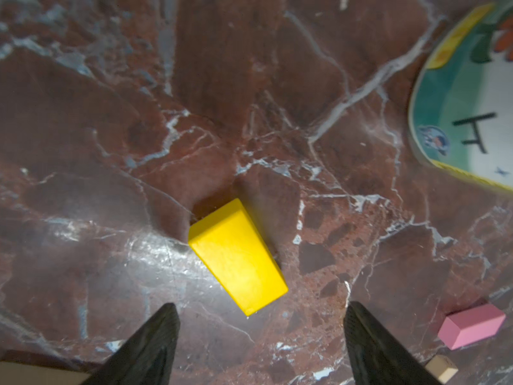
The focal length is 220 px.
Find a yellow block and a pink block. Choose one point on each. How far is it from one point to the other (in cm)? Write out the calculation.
Yellow block: at (237, 257), depth ≈ 10.7 cm
Pink block: at (470, 325), depth ≈ 21.0 cm
Difference across the image ≈ 23.5 cm
Depth difference = 21.0 - 10.7 = 10.3 cm
Total distance = √(difference across the image² + depth difference²) = √(23.5² + 10.3²) = 25.7 cm
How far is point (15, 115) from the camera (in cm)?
7.7
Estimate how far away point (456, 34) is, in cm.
10.0
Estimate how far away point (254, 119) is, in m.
0.098
